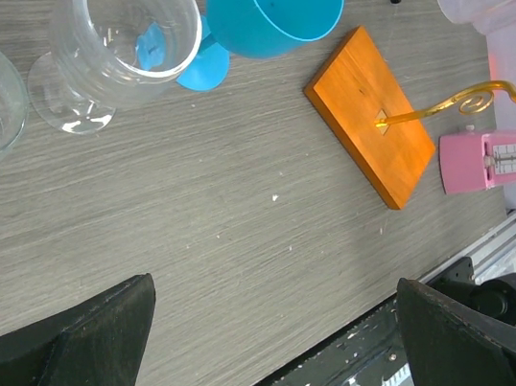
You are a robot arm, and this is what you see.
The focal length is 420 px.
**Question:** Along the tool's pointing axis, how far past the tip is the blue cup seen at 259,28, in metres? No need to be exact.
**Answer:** About 0.19 metres

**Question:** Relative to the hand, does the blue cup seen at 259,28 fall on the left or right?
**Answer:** Left

